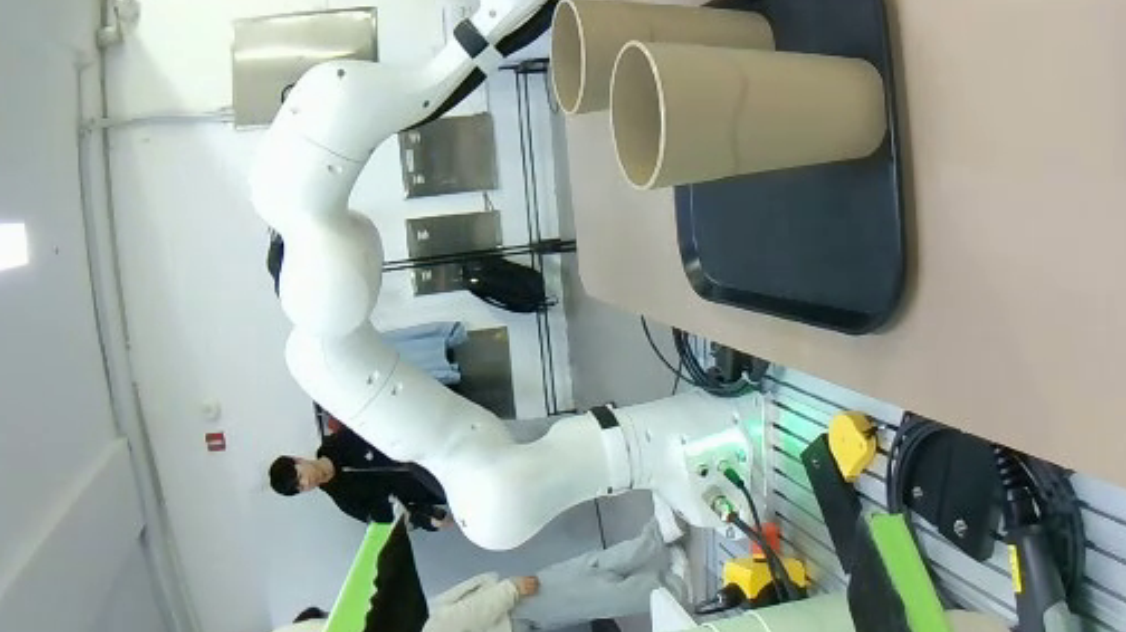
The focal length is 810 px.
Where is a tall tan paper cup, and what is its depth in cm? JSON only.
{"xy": [695, 112], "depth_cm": 42.4}
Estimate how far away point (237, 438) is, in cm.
408.3
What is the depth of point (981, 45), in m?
0.394
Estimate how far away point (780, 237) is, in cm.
62.8
